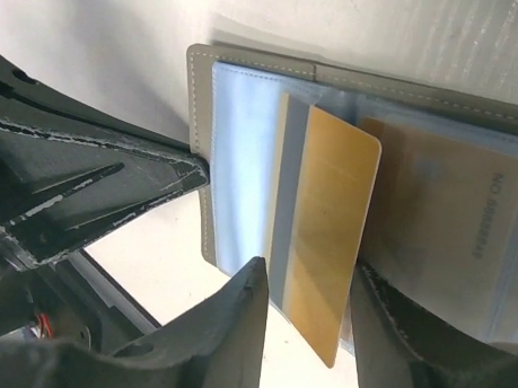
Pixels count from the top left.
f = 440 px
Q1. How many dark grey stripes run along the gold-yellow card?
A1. There is one dark grey stripe.

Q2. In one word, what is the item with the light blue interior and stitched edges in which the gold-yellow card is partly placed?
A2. Wallet

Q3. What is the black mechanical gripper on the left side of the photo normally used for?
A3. Grasping and holding objects

